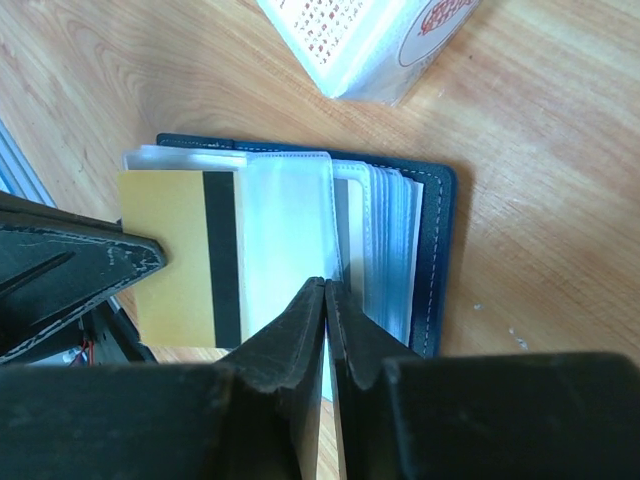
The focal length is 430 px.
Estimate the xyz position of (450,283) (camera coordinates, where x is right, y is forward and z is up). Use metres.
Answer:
(0.041, 0.135, -0.014)

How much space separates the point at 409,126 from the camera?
0.133 metres

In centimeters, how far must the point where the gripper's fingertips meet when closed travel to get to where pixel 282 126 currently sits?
6.7

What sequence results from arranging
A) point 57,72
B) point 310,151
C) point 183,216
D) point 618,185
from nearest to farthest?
point 618,185 < point 310,151 < point 183,216 < point 57,72

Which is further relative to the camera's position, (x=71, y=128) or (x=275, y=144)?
(x=71, y=128)

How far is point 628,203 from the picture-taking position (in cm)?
9.8

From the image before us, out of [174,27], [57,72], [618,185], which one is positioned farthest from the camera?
[57,72]

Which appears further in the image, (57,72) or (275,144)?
(57,72)

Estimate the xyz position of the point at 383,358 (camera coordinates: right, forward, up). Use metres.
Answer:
(0.012, 0.079, -0.022)

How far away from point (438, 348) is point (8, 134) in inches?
19.39

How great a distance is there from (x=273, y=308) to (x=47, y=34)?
29.0 cm

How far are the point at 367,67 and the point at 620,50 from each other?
57mm

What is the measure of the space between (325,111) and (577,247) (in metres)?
0.093

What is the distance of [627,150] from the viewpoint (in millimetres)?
96

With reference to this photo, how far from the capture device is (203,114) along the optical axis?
0.206 metres

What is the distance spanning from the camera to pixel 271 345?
8.7 cm

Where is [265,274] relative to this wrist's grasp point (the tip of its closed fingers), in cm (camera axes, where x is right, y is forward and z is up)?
(-2.0, 2.5, 0.3)

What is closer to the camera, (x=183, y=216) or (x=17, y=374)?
(x=17, y=374)

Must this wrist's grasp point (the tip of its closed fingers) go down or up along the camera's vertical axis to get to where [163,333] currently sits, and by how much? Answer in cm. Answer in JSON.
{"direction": "down", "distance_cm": 2.6}

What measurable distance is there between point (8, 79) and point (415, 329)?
1.489 feet

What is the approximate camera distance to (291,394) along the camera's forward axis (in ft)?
0.201

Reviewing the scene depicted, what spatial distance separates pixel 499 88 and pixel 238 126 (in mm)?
115

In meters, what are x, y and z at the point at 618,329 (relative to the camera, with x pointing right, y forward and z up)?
(0.075, 0.105, -0.023)

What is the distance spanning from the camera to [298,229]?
0.159 meters

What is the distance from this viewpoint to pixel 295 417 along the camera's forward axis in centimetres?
6.5

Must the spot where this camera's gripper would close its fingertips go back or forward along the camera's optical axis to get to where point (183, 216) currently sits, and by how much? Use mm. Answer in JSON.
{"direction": "forward", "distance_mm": 32}

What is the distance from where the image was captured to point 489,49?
0.366ft
